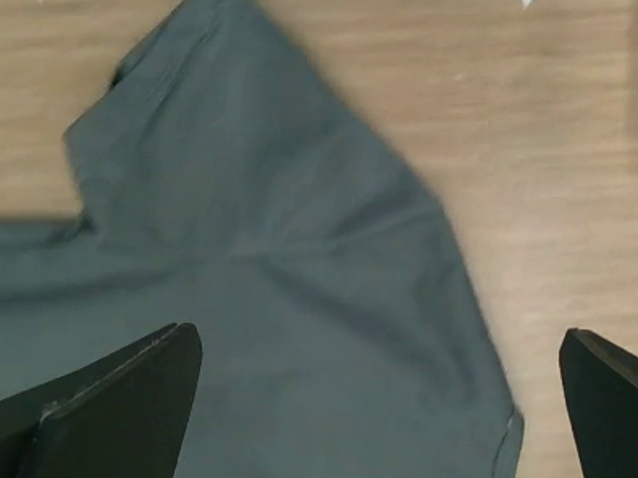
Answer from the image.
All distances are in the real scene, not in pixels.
Measured point to point, the spot at pixel x=170, y=121 and the spot at pixel x=490, y=152 are 16.5cm apart.
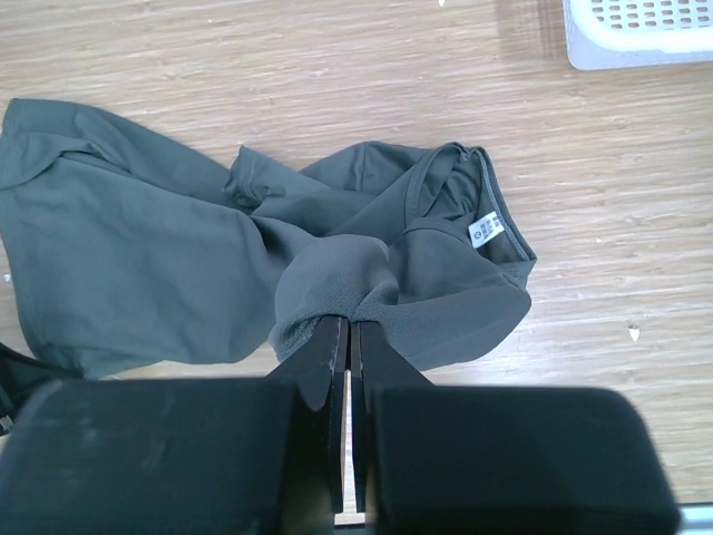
Measured point to point, the spot at pixel x=418, y=447 and the spot at pixel x=234, y=59 are 49.1cm apart.
